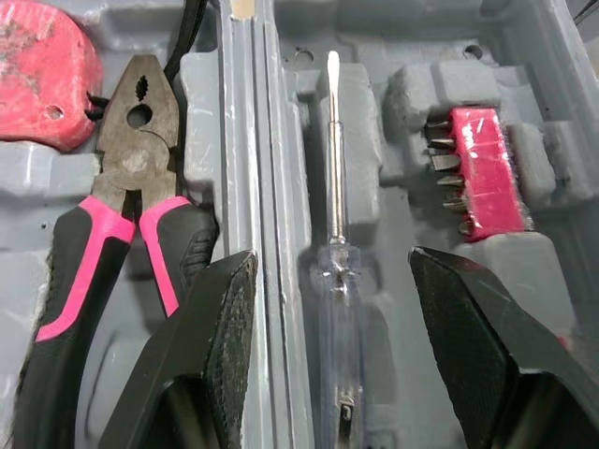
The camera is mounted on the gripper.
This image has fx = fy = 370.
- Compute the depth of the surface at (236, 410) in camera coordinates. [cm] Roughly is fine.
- 8 cm
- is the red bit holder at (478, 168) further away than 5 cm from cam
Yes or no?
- Yes
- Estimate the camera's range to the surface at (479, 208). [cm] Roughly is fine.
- 12 cm
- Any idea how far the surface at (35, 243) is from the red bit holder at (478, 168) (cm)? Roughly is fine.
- 15 cm
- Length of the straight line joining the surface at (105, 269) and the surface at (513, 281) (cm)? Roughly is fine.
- 12 cm
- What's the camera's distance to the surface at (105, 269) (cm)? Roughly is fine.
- 11 cm
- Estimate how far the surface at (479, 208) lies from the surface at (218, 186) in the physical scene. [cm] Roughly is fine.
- 8 cm
